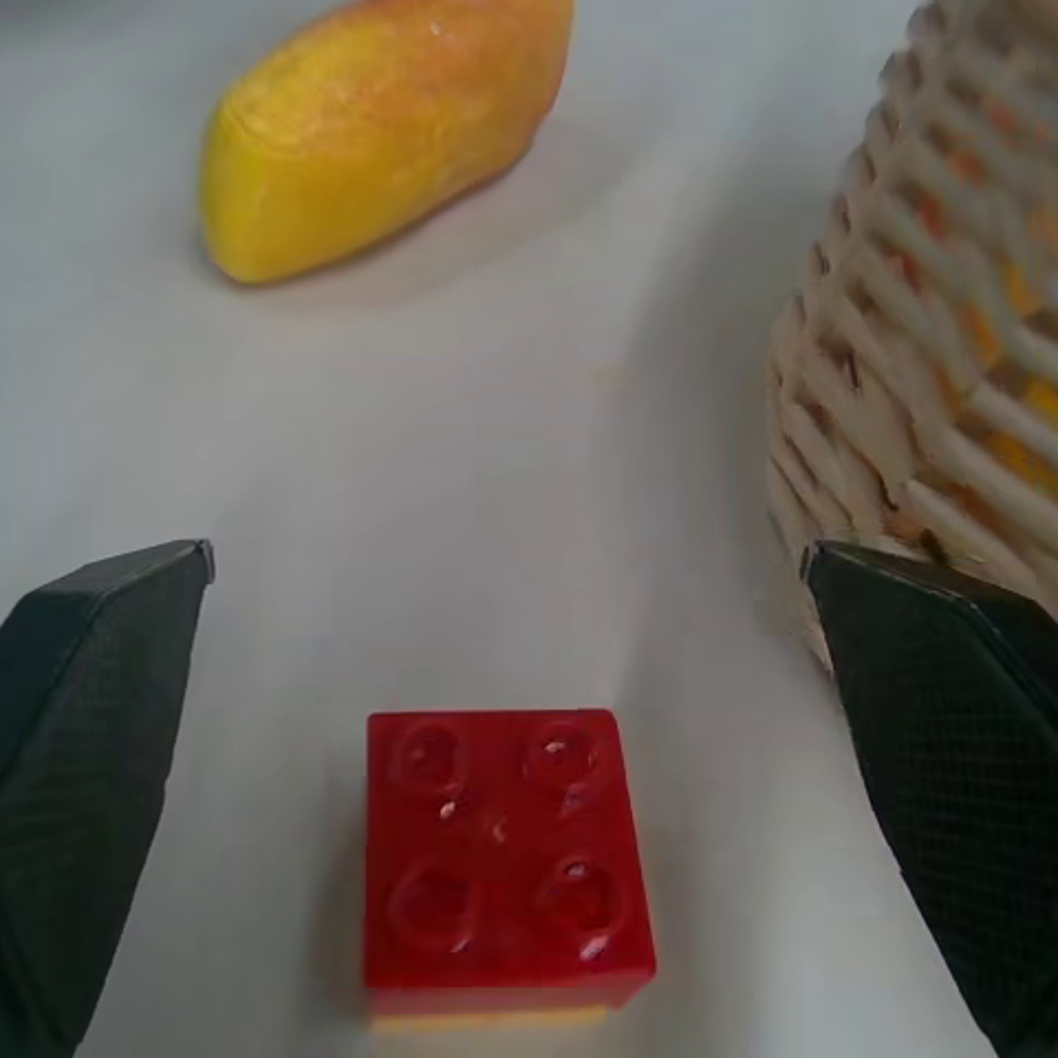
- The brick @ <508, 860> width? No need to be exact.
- About 0.03 metres, judging by the image.
